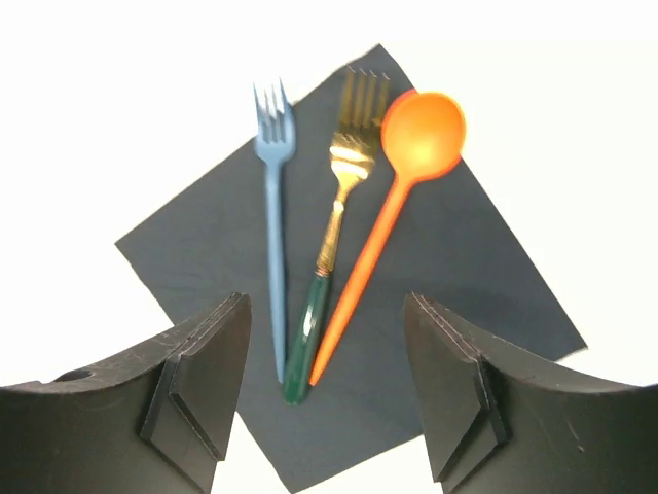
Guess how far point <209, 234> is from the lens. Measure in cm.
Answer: ~24.7 cm
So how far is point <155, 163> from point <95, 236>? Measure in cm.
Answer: ~6.6 cm
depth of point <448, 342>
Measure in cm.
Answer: ~9.6 cm
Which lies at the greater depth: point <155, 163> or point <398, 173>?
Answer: Point <155, 163>
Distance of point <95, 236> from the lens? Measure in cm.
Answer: ~26.4 cm
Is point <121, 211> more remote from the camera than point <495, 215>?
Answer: Yep
